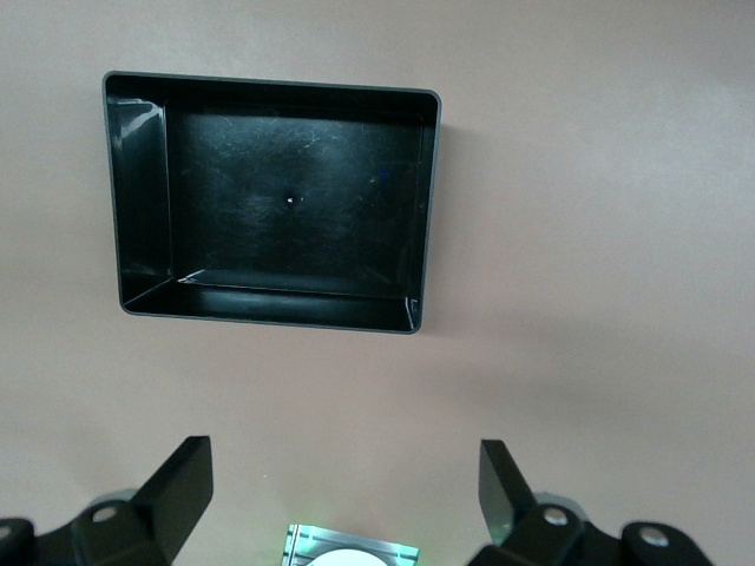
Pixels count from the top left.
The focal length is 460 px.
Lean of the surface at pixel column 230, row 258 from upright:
89°
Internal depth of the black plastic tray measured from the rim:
100 mm
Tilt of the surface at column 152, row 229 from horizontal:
85°
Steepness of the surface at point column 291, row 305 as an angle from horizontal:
87°
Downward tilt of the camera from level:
77°
